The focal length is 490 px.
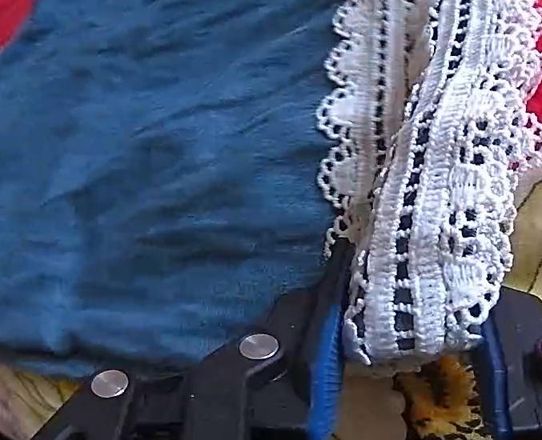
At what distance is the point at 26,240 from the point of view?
21.7 cm

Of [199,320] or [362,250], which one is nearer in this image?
[362,250]

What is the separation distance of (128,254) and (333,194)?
0.279 ft

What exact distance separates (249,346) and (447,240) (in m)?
0.042

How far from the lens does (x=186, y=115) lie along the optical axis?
182mm

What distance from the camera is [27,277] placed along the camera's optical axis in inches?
8.20

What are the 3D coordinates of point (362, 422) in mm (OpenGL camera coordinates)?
(20, -52, -118)

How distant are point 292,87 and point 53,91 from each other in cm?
15.9

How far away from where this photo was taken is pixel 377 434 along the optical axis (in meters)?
0.114

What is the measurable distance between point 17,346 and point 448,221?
0.196m

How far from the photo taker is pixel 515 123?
3.97 inches

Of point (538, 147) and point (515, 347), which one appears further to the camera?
point (538, 147)

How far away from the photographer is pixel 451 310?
0.086 meters

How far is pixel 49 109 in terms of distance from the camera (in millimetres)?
241

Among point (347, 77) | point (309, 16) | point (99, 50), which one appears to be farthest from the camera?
point (99, 50)

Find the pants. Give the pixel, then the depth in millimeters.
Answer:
[124,147], 195 millimeters

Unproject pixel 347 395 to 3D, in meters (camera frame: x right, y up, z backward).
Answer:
(0.018, -0.046, -0.123)

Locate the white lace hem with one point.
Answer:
[436, 107]

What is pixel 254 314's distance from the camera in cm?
13.7
